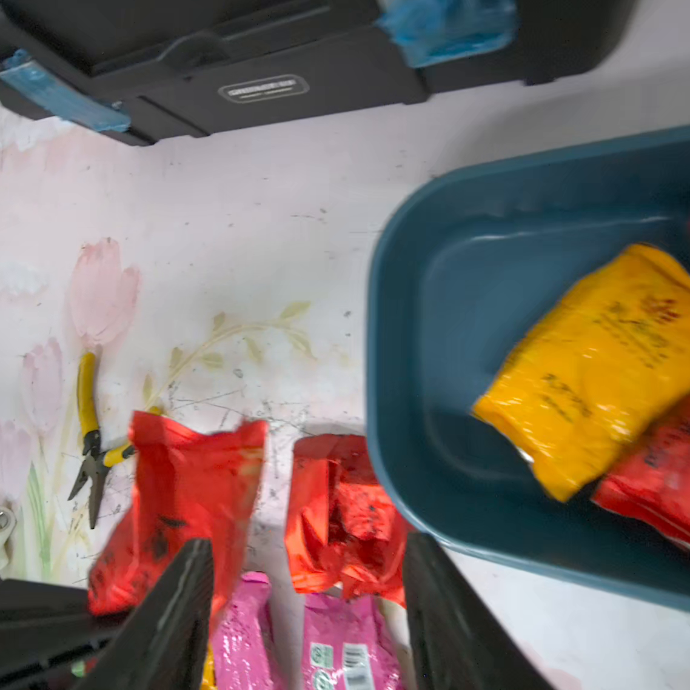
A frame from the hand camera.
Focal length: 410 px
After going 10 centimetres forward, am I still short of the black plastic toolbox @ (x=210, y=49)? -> yep
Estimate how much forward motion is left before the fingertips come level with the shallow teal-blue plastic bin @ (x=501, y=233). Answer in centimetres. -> ~17.3 centimetres
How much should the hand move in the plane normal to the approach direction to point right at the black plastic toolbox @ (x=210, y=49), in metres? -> left: 0.052 metres / up: 0.114 metres
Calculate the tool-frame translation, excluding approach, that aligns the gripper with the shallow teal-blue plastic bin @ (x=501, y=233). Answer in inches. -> right: 4.5 inches / up: 1.1 inches
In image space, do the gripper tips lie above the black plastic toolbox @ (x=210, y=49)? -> nope
